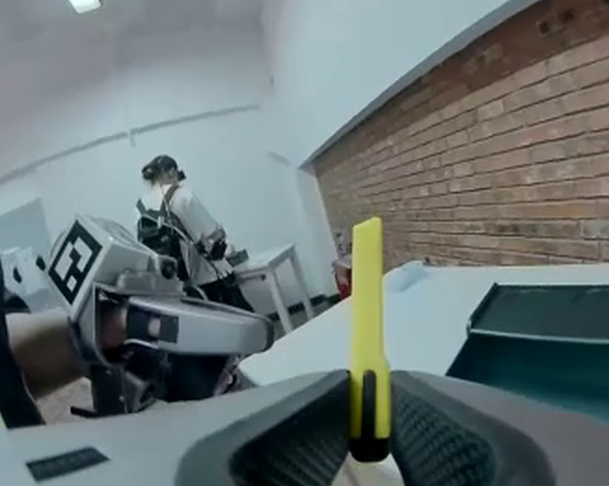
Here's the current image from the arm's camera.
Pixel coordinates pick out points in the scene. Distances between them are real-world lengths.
Going straight from the spot at (x=423, y=107) to the spot at (x=537, y=13) covers 22.6 inches.
Of the spot at (x=537, y=13) and the spot at (x=215, y=45), the camera is closer to the spot at (x=537, y=13).
From the viewpoint, the spot at (x=565, y=222) is farther than the spot at (x=153, y=270) by approximately 13.0 inches.
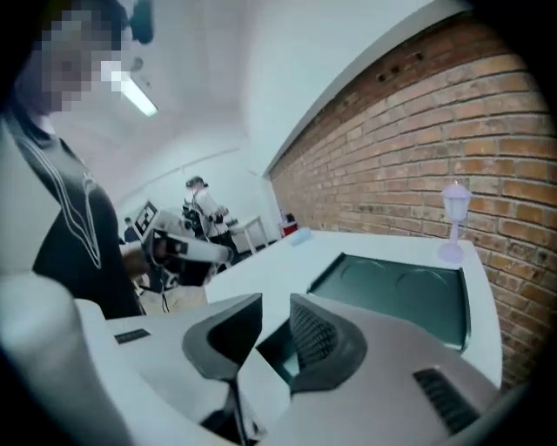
Going straight from the spot at (x=287, y=193) to the spot at (x=354, y=134) covers 50.2 inches.
Of the spot at (x=162, y=176) and the spot at (x=354, y=134), the camera is closer to the spot at (x=354, y=134).
From the viewpoint, the spot at (x=216, y=170) is farther than the spot at (x=156, y=219) by approximately 79.2 inches.
